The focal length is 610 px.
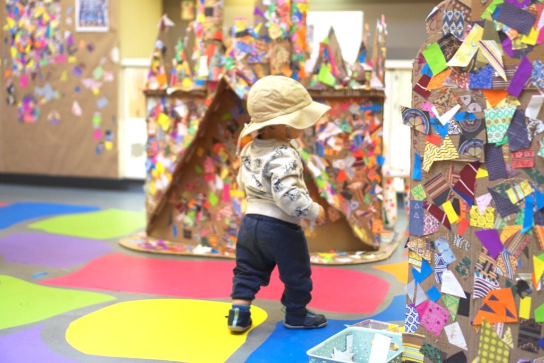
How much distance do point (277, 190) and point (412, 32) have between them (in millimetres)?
4097

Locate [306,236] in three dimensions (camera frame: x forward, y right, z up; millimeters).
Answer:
(3840, 218, -348)

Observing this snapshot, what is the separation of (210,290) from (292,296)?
2.23 ft

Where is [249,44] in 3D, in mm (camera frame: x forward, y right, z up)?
(3705, -137, 828)

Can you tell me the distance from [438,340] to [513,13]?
3.27 feet

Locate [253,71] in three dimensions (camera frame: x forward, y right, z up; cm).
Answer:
(370, -11, 66)

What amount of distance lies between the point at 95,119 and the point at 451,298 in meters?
5.08

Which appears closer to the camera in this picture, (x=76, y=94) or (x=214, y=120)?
(x=214, y=120)

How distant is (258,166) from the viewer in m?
2.50

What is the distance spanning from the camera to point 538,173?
171cm

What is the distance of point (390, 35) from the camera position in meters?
6.02

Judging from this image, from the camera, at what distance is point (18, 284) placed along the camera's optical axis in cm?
315

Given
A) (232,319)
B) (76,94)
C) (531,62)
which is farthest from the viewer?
(76,94)

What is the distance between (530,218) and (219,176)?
243cm

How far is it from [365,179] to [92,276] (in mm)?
1686

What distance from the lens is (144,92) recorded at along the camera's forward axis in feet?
13.1

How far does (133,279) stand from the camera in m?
3.26

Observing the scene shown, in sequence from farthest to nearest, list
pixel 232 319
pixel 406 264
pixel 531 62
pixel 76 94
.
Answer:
pixel 76 94 > pixel 406 264 > pixel 232 319 > pixel 531 62

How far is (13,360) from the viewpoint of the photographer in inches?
85.6

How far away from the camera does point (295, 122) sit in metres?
2.43

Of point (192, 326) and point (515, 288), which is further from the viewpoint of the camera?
point (192, 326)

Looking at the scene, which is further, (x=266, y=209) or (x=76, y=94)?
(x=76, y=94)

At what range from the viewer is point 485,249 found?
1.81m
